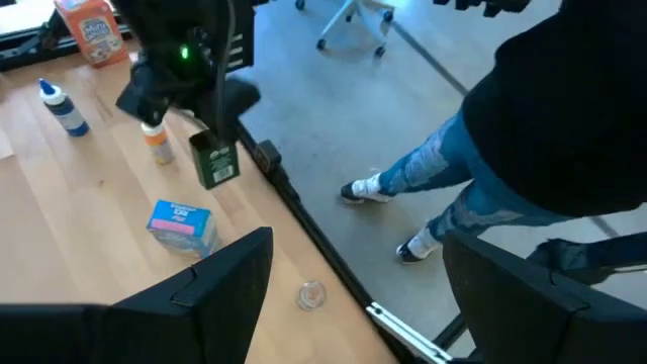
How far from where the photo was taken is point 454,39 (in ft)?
7.805

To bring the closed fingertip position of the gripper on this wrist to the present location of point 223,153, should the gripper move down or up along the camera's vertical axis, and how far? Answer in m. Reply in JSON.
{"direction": "up", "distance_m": 0.065}

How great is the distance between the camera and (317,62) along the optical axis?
1.993m

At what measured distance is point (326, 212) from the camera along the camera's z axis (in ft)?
5.037

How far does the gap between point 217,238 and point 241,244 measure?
0.482 meters

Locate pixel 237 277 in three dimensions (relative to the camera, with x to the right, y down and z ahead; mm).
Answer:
(-21, 22, 76)

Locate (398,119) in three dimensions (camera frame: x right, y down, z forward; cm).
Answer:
(41.9, -37.9, 189.5)

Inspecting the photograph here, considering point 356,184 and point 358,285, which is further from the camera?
point 356,184

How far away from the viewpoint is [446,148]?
3.094ft

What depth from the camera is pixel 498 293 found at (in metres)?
0.077

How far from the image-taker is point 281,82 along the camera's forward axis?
1860 millimetres

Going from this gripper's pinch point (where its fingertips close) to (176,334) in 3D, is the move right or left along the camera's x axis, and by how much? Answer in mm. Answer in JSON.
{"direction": "left", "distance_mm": 35}

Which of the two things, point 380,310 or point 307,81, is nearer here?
point 380,310

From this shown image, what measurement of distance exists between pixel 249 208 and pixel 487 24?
276.7 centimetres

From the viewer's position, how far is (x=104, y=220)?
20.70 inches

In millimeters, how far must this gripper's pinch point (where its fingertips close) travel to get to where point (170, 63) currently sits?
317

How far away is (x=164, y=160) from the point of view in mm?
584

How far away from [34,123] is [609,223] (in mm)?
2495

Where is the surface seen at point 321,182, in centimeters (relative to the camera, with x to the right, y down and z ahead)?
(-2.2, -1.4, 160.8)

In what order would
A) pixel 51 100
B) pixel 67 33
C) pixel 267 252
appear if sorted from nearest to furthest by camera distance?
pixel 267 252 → pixel 51 100 → pixel 67 33

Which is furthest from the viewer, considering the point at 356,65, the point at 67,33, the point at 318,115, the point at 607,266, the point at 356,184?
the point at 356,65

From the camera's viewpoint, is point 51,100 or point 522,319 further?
point 51,100

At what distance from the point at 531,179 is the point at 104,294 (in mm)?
779

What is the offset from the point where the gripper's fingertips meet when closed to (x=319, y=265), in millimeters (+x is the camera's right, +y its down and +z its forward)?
(-21, 119, 455)

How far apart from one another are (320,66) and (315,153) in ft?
2.075

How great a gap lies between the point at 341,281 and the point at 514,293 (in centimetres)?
50.9

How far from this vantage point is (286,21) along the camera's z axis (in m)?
2.108
